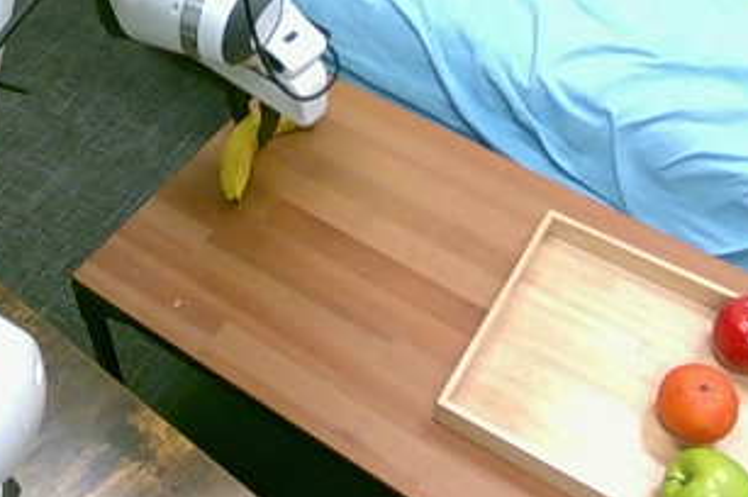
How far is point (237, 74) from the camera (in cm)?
116.7
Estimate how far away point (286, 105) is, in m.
1.133
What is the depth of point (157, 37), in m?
0.983
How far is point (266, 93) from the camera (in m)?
1.147
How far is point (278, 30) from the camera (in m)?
1.011
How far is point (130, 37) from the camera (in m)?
0.997
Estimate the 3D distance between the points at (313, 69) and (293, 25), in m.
0.054
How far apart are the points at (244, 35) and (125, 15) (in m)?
0.123
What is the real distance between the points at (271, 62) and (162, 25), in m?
0.154
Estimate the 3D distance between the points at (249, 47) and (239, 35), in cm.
1.9
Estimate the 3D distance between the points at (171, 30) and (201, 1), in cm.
4.3
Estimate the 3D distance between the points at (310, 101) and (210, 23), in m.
0.197
